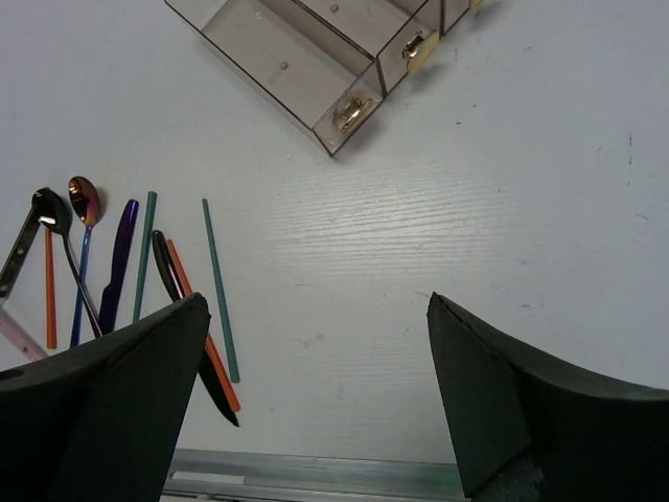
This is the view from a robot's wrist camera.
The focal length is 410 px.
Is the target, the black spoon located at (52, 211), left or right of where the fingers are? Left
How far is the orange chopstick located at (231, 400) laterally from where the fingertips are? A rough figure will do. Left 4 inches
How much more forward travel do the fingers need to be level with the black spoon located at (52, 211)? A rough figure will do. Around 10 inches
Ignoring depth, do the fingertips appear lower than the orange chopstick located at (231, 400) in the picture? No
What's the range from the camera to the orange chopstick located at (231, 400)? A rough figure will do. Around 15 inches
